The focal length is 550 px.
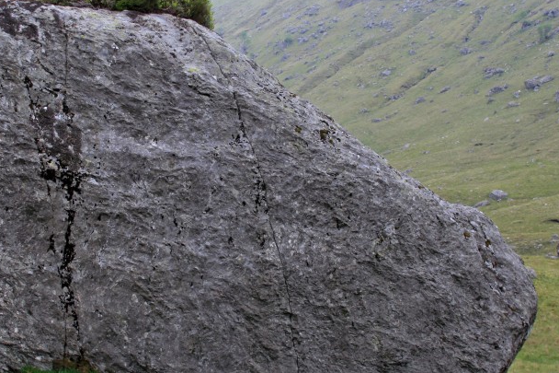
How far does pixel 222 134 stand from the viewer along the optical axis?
14.0 meters

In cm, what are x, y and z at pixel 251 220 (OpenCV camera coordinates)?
(-73, 85, 1384)

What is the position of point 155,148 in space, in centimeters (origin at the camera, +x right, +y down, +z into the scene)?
(-308, -94, 1331)

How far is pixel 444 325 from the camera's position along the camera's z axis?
1485cm

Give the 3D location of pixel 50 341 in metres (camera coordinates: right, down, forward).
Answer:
(-5.36, 3.62, 12.35)

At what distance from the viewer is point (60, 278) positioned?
40.8 feet

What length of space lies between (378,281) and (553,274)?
47342mm

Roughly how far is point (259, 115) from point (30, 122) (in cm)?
578

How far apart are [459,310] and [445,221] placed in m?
2.34

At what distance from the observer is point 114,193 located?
12891 millimetres

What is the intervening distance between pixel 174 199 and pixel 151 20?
5.00m

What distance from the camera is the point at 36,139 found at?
41.0 ft

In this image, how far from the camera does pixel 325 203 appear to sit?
1447 cm

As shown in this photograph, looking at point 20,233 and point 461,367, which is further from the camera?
point 461,367

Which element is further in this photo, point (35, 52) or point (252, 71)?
point (252, 71)

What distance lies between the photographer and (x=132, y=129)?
13.3 metres

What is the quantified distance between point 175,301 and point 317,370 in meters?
3.96

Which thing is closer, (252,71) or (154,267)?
(154,267)

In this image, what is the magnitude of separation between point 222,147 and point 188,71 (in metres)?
2.18

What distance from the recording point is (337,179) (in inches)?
579

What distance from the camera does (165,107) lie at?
13.6 metres
